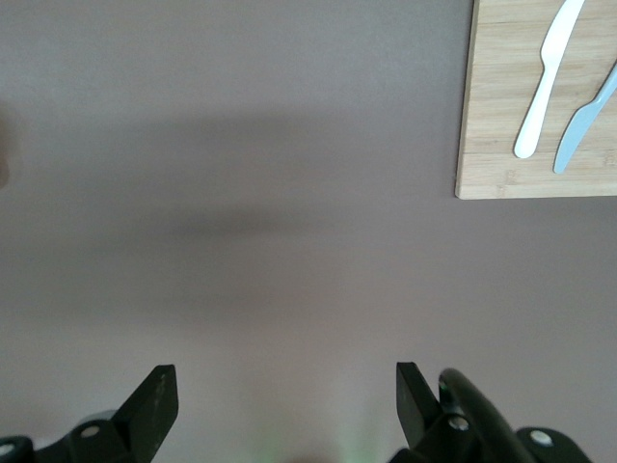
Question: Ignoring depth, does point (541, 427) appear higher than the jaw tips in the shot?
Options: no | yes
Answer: no

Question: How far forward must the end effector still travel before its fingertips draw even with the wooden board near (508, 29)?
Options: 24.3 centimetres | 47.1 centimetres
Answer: 24.3 centimetres

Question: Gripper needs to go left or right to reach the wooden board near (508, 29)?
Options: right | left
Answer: right

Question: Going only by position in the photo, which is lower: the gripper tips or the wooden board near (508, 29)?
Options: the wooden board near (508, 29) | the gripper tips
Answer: the gripper tips

